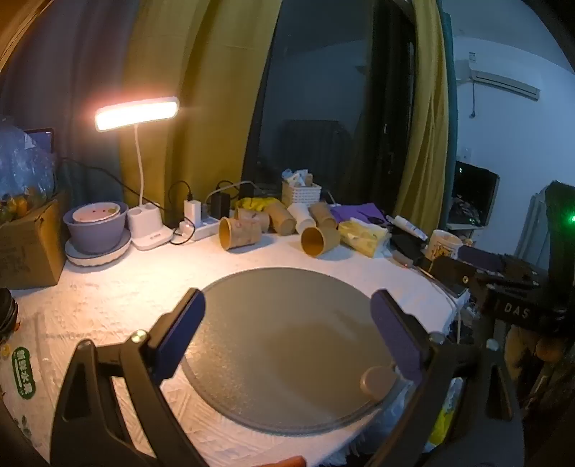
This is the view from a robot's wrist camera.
### If I'm looking through this camera, how far away is the spot at (399,114)?
A) 7.03 m
B) 3.68 m
C) 1.92 m
D) 1.01 m
D

### Give me the range from the camera to the spot at (450,101).
A) 0.85 m
B) 0.56 m
A

### Depth reading at the spot at (297,146)?
A) 0.52 m
B) 0.81 m
B

### What depth does the camera see the spot at (289,293) at?
A) 0.23 m
B) 0.36 m
B

### Is the distance from the camera to the spot at (143,205) smaller than the distance from the camera to the spot at (342,381)?
A) Yes
B) No
B

### Looking at this photo, what's the depth of the spot at (335,381)?
A) 0.21 m
B) 0.12 m
A

### Estimate how far the spot at (342,381) lies from the spot at (143,205) in the physical scene.
A) 0.53 m
B) 0.94 m
C) 1.65 m
A

### Measure the spot at (399,114) to the spot at (297,146), straight line.
A) 1.57 m
B) 0.72 m
B

